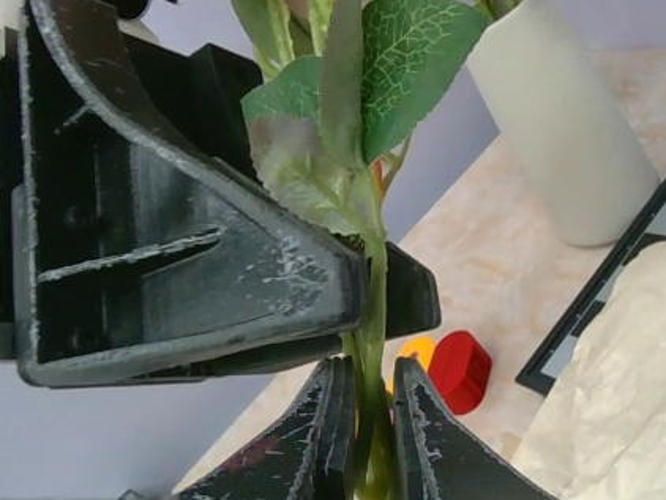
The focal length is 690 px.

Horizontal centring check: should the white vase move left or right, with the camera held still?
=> left
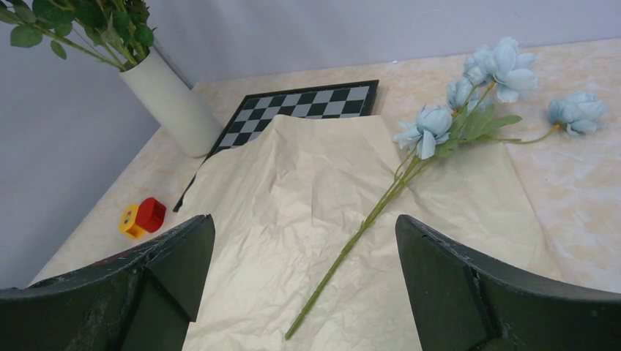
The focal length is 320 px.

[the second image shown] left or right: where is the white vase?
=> left
